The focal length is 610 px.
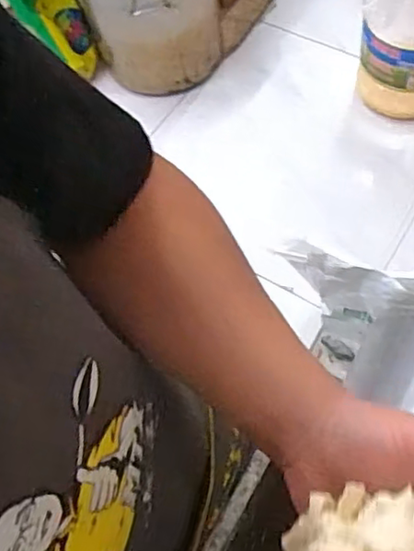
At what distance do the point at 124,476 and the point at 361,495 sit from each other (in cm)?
13.2

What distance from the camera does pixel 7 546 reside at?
0.900 ft

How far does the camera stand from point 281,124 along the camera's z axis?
1846mm

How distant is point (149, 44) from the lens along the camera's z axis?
1.654m

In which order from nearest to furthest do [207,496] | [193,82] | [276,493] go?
[207,496] < [276,493] < [193,82]

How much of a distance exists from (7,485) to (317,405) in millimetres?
165

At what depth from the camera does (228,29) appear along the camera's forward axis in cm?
200.3

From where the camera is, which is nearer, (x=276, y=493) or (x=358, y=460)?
(x=358, y=460)

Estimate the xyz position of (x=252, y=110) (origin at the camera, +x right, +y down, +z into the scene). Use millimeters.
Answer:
(143, -510, 1856)

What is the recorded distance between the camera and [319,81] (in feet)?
5.928

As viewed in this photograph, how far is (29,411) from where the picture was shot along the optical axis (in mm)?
278

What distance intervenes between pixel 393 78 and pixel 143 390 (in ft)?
4.777

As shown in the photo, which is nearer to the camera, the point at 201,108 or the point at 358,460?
the point at 358,460

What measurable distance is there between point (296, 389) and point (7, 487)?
0.525 feet

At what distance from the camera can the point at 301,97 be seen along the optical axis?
71.69 inches

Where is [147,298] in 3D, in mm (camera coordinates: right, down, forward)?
(-34, 13, 369)

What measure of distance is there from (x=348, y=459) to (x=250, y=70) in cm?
165.6

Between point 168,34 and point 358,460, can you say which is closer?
point 358,460

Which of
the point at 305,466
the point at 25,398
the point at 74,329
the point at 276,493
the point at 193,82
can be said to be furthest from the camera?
the point at 193,82

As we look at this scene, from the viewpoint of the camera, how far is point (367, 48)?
5.114 feet

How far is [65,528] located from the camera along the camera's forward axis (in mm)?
307

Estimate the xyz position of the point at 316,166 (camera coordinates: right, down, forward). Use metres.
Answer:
(0.342, -0.340, 1.852)

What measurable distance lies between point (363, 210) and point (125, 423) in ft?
5.205
